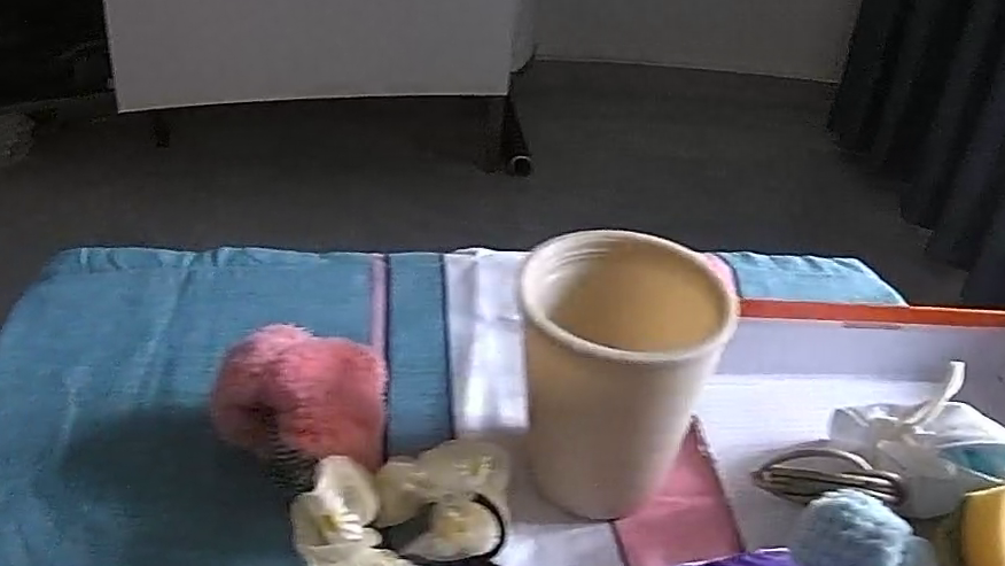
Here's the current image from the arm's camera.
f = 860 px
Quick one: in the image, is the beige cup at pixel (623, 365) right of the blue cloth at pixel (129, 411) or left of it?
Right
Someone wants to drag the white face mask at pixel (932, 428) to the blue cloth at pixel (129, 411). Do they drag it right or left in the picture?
Left
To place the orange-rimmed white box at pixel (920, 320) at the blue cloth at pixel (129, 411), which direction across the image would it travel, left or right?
Left
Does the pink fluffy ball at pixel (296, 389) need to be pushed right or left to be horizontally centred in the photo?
Right
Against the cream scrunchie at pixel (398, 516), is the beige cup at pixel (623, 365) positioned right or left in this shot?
Right
